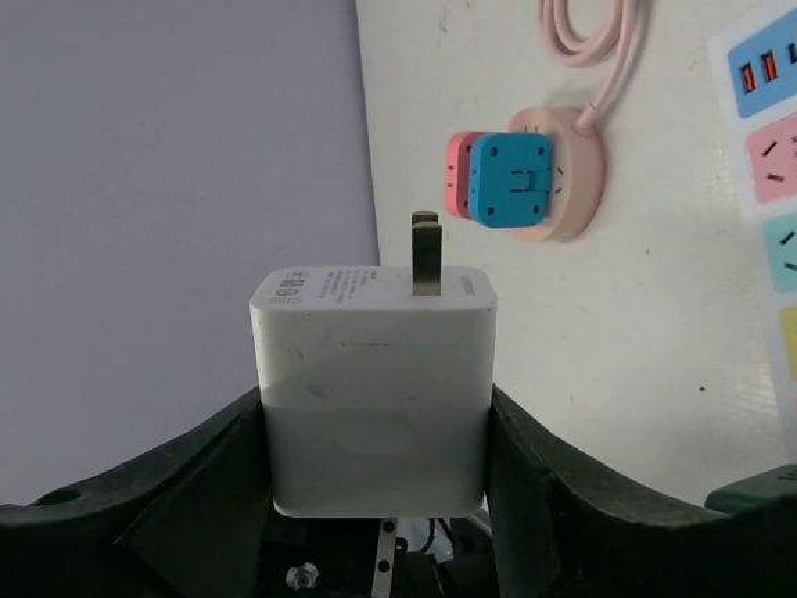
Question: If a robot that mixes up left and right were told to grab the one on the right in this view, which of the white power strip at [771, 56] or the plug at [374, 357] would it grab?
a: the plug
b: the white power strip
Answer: a

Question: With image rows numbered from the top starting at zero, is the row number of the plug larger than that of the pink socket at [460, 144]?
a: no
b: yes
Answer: b

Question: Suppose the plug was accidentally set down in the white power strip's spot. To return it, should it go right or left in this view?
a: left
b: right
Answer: a

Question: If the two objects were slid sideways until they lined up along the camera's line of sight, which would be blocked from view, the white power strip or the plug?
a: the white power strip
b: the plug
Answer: a

